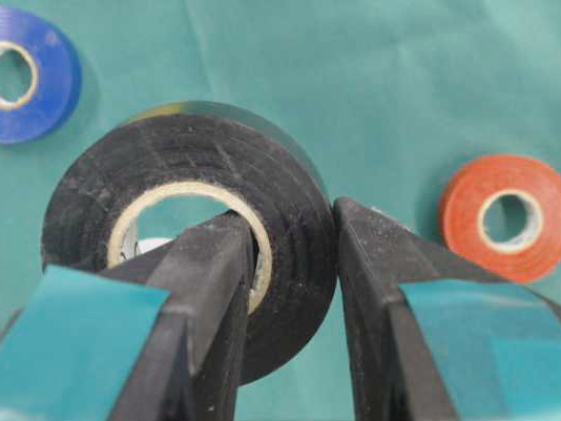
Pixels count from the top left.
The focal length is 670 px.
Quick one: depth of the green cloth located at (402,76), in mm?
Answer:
385
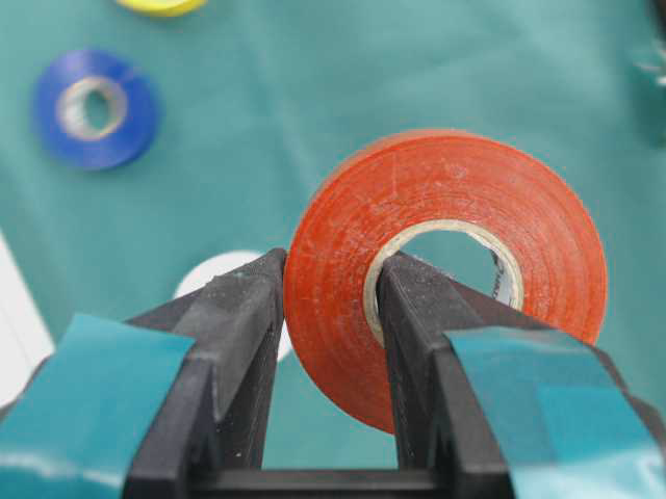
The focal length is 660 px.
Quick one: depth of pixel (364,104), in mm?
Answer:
430
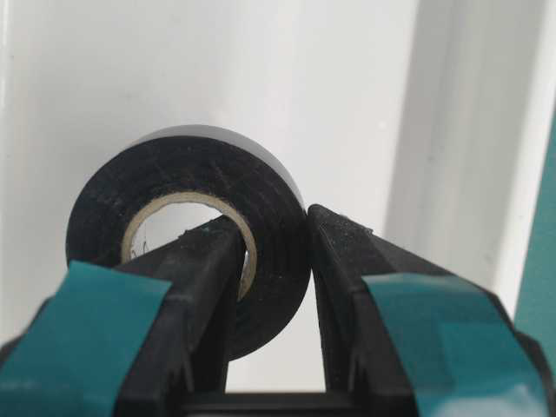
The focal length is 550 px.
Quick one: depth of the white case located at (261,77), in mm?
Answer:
212
